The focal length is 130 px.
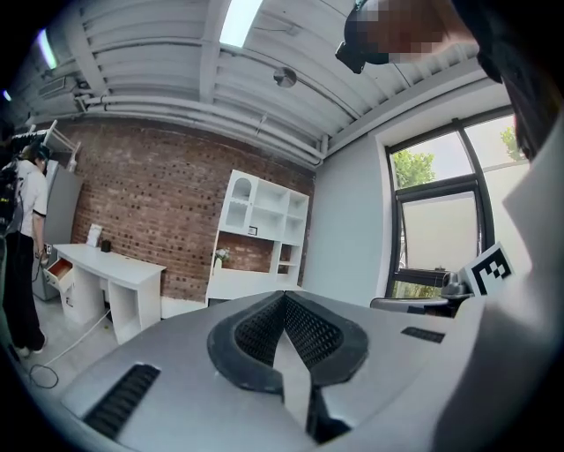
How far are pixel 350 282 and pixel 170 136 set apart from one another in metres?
2.73

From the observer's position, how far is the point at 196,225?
1.34 m

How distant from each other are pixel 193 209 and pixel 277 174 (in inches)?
46.78

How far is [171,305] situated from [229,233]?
3.425ft

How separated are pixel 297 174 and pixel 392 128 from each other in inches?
55.74

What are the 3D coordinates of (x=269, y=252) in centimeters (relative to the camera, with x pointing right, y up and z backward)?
(-17.5, -37.1, -170.6)

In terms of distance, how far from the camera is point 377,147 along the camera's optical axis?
3.902 ft

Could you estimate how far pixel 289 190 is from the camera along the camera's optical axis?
1.57 m

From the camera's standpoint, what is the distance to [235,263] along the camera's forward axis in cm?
150.4

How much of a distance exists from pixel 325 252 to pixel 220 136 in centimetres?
207.6

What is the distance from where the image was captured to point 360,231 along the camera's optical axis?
1267 mm

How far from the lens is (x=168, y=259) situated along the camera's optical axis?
1.17 metres

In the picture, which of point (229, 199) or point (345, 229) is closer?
point (229, 199)

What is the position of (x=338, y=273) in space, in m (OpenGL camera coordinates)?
(0.635, -0.551, -1.392)

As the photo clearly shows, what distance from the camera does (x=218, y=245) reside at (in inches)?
56.44

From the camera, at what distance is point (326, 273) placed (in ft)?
5.08

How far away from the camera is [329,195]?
179.0cm

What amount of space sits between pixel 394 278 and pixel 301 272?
1.21 meters

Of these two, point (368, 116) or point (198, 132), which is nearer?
point (368, 116)

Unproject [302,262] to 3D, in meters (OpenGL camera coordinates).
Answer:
(0.298, -0.566, -1.921)

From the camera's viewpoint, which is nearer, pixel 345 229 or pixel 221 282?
pixel 221 282
